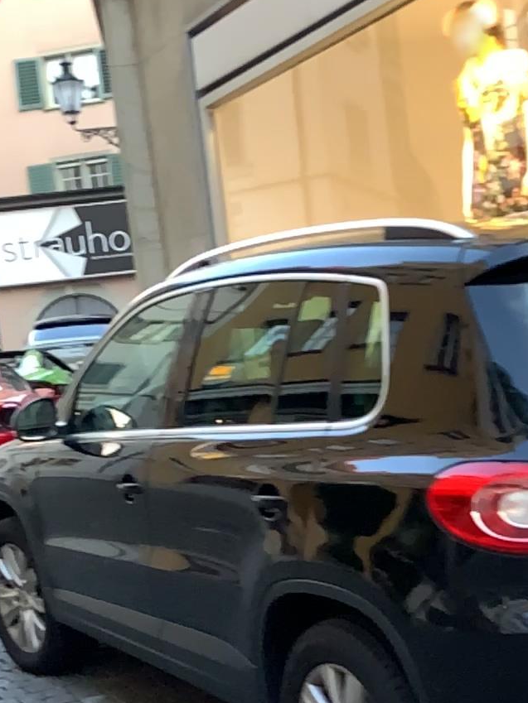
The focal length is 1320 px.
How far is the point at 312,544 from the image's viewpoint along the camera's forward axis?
3289 millimetres

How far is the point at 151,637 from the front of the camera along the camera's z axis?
4365 mm

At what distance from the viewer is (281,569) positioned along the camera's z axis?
3.43 m

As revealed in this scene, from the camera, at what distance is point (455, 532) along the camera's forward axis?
2.83 meters

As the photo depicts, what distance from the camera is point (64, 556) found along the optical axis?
486 cm

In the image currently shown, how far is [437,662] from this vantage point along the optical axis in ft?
9.35

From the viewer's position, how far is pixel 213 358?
4062 mm
